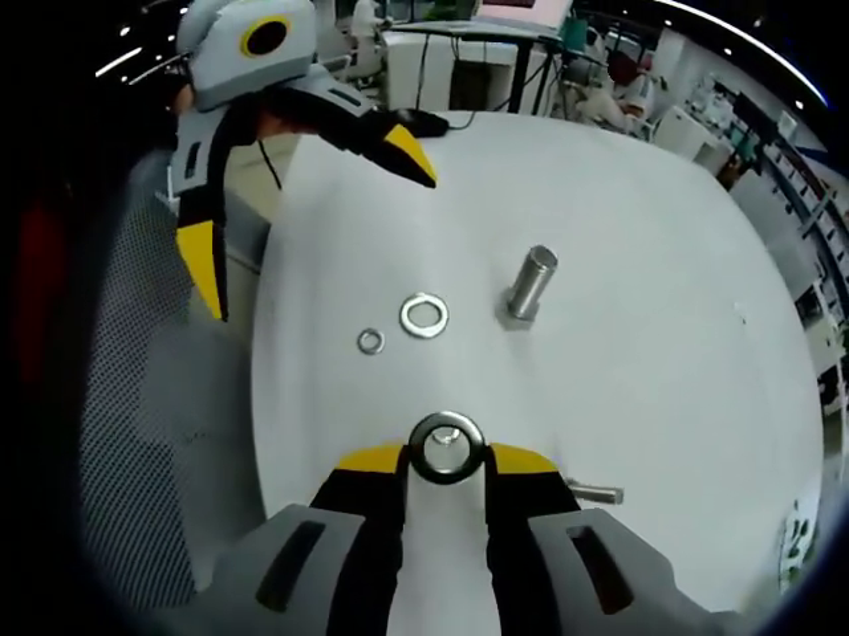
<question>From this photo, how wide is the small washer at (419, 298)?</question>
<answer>Approximately 0.035m</answer>
